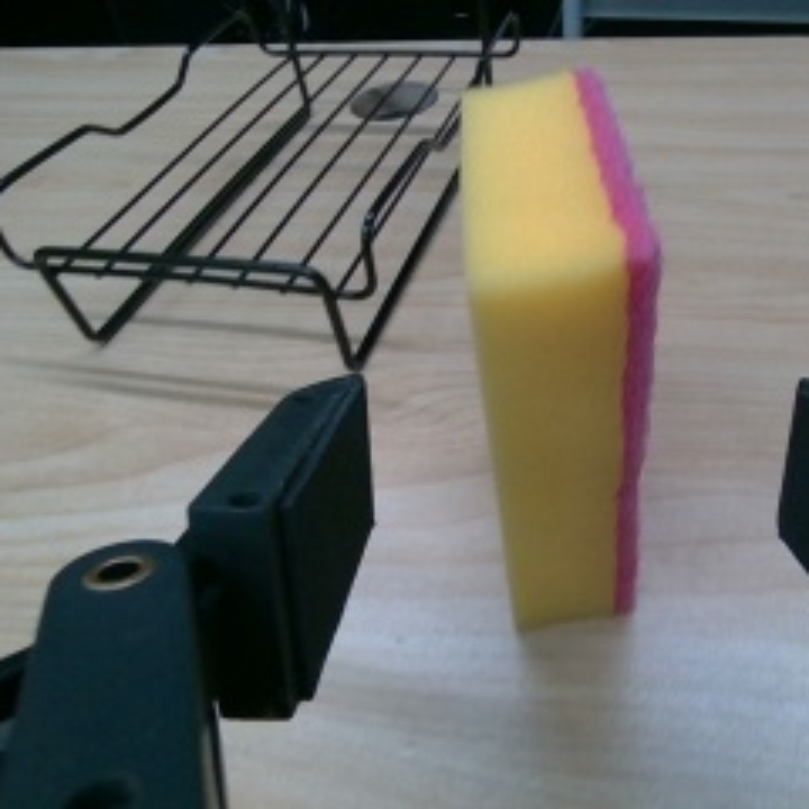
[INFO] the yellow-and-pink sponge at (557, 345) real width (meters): 0.029
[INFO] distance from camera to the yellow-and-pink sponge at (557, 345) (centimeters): 11.6
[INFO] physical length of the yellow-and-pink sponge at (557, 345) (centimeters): 12.3
